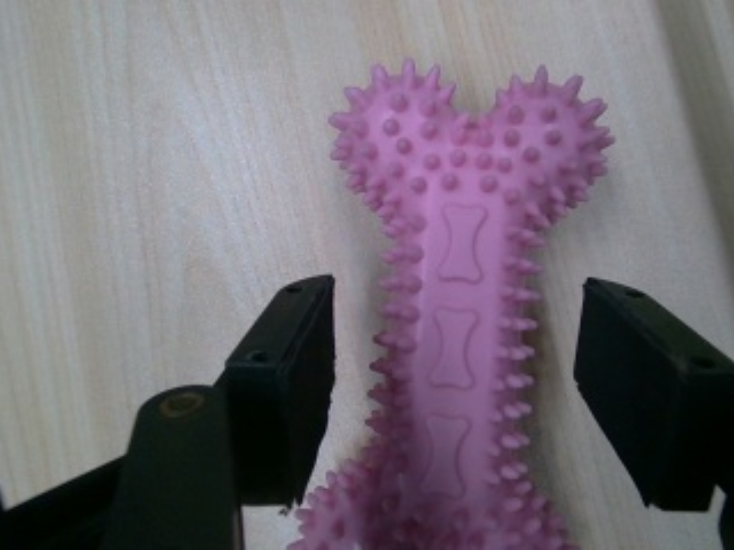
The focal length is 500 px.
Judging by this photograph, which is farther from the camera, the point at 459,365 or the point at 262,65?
the point at 262,65

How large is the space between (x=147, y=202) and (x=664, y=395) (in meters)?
0.127

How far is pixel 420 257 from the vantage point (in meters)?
0.099

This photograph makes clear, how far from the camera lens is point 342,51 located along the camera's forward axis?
132 millimetres

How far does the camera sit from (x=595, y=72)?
0.122 meters

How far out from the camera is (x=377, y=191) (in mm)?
105

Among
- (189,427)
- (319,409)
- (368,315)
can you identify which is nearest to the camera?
(189,427)

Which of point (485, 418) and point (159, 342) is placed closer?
point (485, 418)

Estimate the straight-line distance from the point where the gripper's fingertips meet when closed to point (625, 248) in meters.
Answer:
0.048

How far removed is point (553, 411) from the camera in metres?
0.119

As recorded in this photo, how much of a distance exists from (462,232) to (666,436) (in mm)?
50

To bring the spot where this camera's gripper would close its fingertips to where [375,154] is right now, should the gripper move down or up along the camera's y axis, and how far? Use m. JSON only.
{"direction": "up", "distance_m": 0.031}

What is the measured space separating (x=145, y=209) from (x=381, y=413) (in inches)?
3.37

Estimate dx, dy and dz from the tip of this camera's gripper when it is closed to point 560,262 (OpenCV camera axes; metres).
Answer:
(0.030, -0.010, 0.009)

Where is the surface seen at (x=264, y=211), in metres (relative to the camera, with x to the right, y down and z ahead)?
(-0.026, -0.016, 0.132)

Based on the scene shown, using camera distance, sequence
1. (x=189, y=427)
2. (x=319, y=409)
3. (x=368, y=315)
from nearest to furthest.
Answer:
(x=189, y=427) < (x=319, y=409) < (x=368, y=315)

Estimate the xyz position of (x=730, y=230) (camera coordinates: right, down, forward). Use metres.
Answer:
(0.089, -0.011, 0.115)

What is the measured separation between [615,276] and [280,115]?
0.095 metres

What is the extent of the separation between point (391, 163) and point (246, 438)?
2.29 inches

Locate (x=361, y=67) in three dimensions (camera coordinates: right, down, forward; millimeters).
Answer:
(-1, -54, 131)

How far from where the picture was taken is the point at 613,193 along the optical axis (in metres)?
0.120

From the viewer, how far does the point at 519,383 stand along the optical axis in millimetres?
96

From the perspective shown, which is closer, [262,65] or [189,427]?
[189,427]

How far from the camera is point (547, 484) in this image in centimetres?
11.8

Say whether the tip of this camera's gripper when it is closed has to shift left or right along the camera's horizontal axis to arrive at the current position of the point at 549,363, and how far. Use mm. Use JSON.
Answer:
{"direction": "right", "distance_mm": 27}

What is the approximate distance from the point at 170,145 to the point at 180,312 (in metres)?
0.045

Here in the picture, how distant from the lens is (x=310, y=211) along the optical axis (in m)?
0.131
